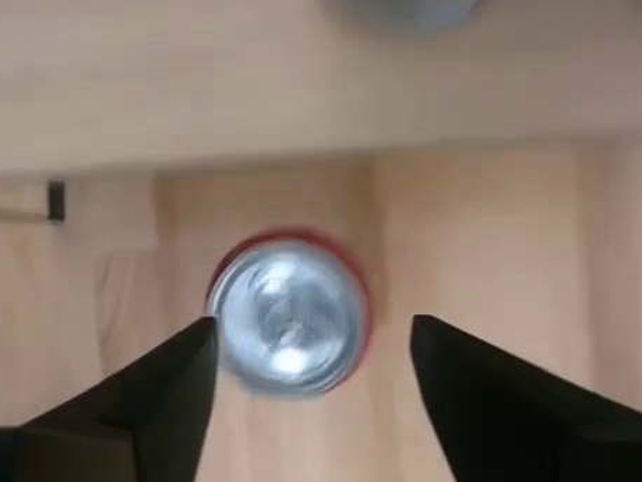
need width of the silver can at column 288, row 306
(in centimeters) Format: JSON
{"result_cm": 5.6}
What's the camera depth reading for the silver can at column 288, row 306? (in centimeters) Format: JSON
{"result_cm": 16.2}
